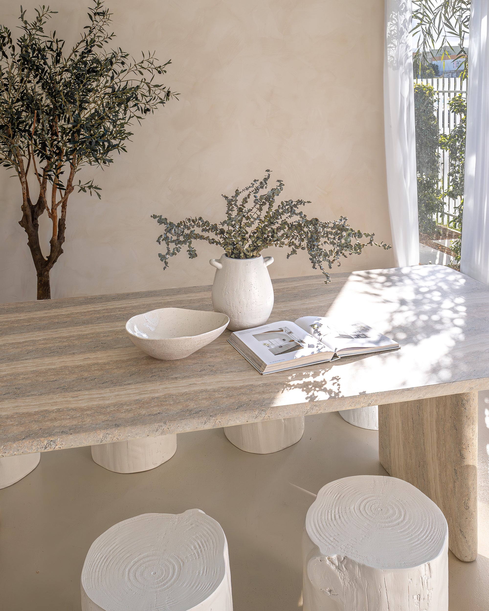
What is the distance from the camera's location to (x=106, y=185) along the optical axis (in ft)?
11.4

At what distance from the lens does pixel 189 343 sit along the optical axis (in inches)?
54.6

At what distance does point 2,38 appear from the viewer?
8.68 feet

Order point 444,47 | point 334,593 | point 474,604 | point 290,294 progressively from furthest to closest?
point 444,47, point 290,294, point 474,604, point 334,593

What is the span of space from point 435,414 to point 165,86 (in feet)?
8.83

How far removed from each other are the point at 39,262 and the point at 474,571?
262 centimetres

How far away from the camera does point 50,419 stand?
1.15m

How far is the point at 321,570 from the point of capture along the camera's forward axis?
1.21m

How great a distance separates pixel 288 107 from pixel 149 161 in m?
1.02

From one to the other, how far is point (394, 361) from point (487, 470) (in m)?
1.00

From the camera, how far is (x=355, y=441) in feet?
7.53

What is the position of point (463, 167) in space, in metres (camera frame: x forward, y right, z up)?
(3.29, 1.38, 0.87)

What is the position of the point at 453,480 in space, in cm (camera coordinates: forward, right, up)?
(163, 65, -55)

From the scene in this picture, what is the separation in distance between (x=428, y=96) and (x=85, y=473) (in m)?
3.13

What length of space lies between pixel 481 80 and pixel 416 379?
2303 millimetres

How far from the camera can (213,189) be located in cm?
361

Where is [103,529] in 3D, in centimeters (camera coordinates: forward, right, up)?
(182, -49, -78)

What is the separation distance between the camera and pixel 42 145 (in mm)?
2773

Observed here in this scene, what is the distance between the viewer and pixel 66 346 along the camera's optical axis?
1545 mm

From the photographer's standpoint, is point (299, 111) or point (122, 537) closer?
point (122, 537)

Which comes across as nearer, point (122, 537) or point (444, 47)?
point (122, 537)

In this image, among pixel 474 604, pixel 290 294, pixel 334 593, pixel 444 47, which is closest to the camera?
pixel 334 593

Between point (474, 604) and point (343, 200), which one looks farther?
point (343, 200)
